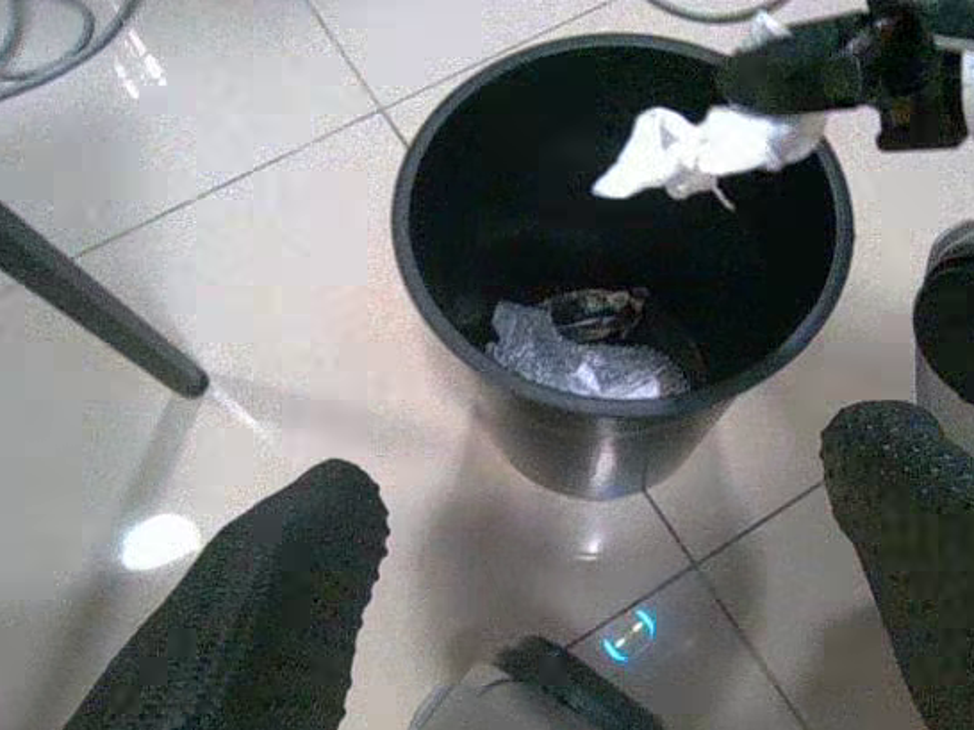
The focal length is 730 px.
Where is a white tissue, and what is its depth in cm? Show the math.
Position in the image: (678, 156)
Edge pixels: (620, 154), (815, 149)
Size in the image = √((815 − 620)² + (154 − 149)²) = 195 px
Real size ≈ 8.5 cm
Distance from the camera = focal length × real size / size in the image = 730 × 8.5 / 195 = 31.8 cm
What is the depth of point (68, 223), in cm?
67.8
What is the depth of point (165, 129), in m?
0.715
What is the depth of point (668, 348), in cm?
61.9
